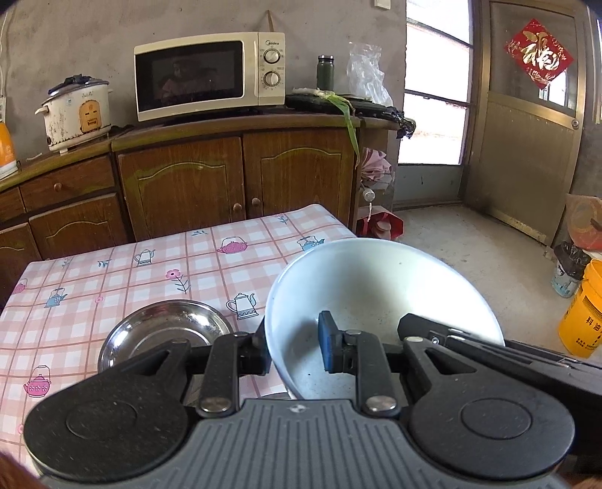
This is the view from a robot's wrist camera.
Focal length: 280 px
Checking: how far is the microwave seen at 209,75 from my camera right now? 67.5 centimetres
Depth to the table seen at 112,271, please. 53.2 centimetres
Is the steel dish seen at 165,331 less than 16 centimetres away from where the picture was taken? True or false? false
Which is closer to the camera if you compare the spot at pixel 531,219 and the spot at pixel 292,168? the spot at pixel 292,168
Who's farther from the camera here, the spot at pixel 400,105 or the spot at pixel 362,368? the spot at pixel 400,105
